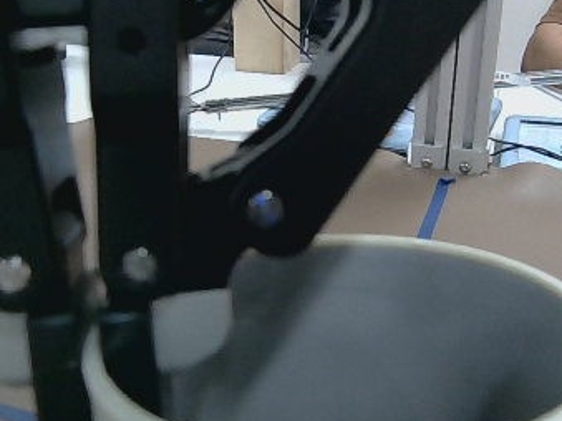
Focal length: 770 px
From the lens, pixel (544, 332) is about 14.3 centimeters away.
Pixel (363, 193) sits 62.6 centimeters from the camera.
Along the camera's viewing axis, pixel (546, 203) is 60.9 centimeters out.
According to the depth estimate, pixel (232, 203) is 11.8 centimeters from the camera.
